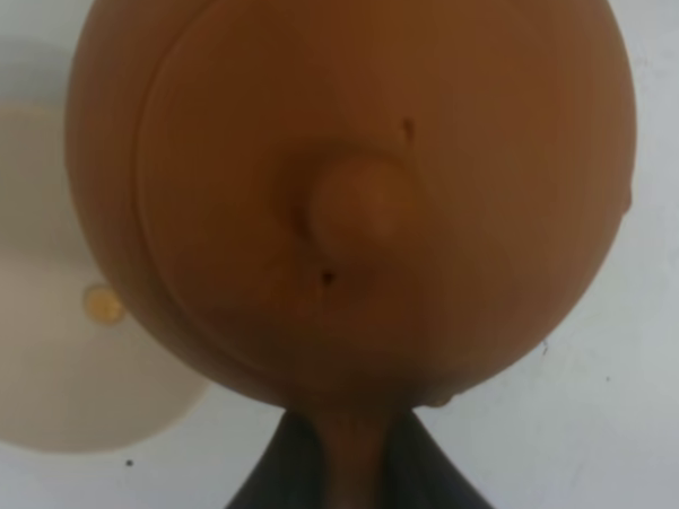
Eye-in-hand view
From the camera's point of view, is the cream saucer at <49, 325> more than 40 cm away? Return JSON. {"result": false}
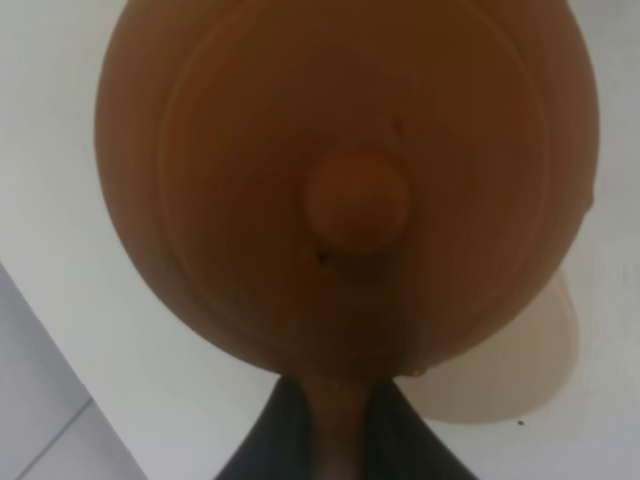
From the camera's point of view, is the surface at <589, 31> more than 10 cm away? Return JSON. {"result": true}
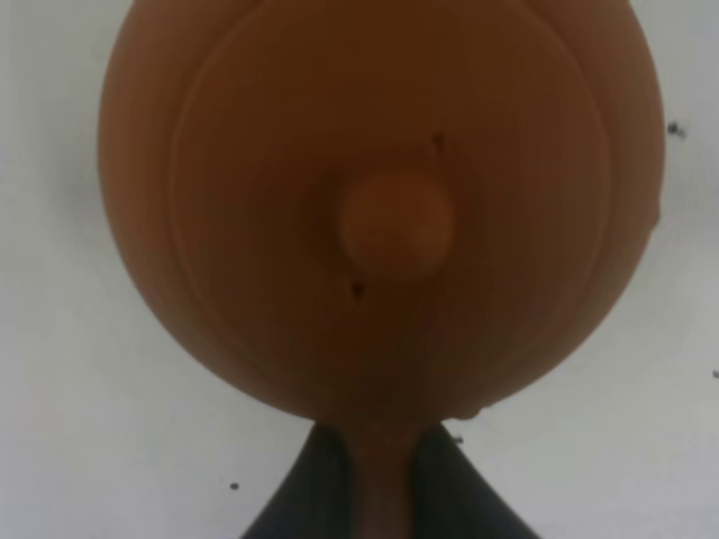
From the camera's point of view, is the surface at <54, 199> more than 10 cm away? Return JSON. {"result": true}
